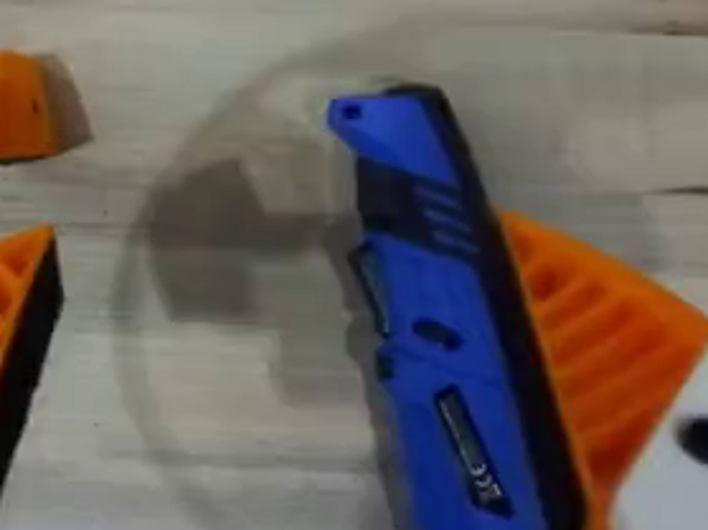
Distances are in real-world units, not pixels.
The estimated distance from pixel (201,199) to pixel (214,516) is thirteen centimetres.
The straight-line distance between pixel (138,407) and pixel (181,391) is two centimetres.
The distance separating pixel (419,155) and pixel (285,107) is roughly six centimetres.
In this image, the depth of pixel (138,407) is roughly thirty-seven centimetres.
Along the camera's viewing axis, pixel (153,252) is thirty-six centimetres out.
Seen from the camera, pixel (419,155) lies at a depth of thirty-three centimetres.
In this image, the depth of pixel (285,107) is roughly thirty-six centimetres.
